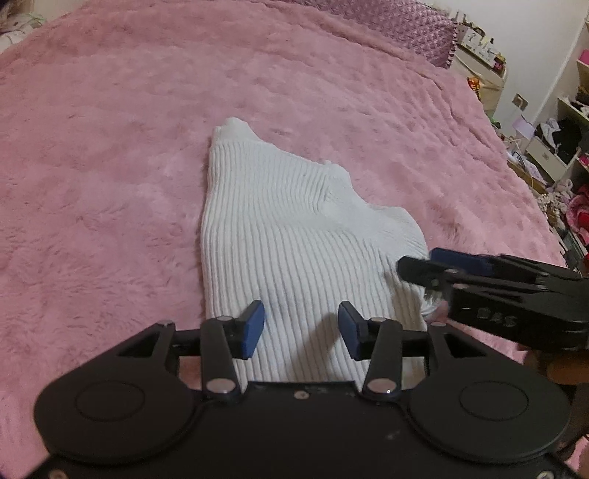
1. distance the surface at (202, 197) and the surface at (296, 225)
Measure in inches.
Around 4.0 inches, point to point.
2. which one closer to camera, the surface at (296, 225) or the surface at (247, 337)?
The surface at (247, 337) is the nearer one.
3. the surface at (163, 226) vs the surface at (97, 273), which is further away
The surface at (163, 226) is farther.
